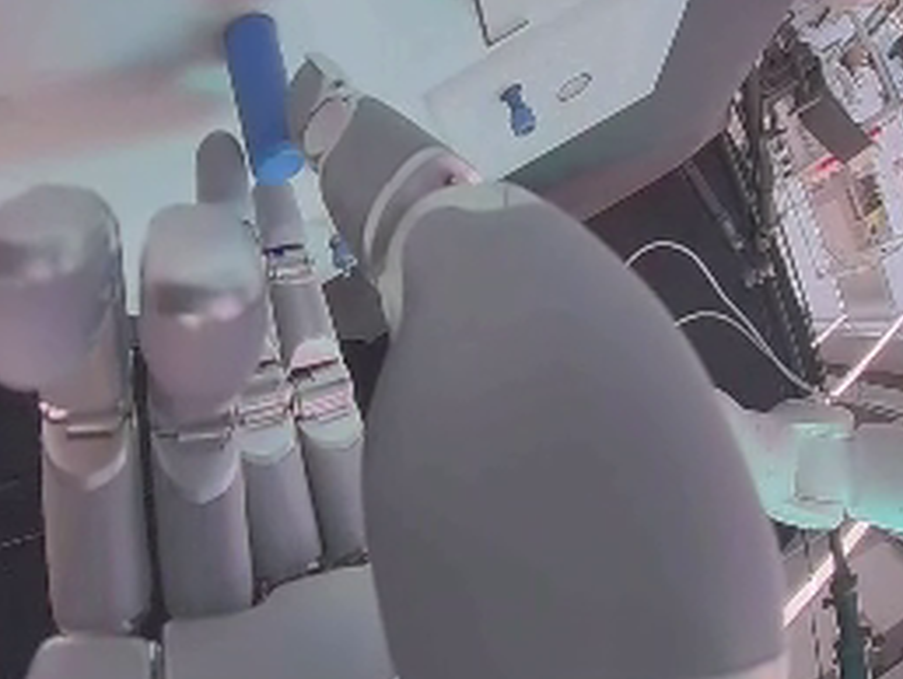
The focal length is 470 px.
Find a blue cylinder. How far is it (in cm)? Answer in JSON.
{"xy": [250, 40], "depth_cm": 12.3}
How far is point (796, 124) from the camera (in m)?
2.223
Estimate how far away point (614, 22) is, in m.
0.223
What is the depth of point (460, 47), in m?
0.195
